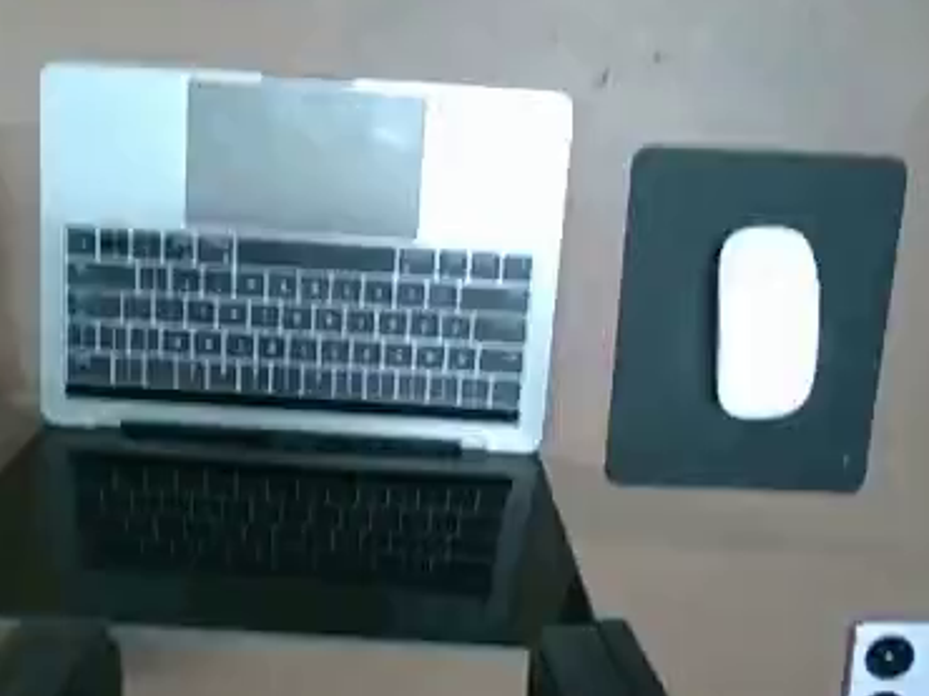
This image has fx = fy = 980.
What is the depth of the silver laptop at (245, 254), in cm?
57.7
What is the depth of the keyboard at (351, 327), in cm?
58.5
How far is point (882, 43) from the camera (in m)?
0.553
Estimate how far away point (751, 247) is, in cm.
55.9
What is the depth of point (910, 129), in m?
0.563
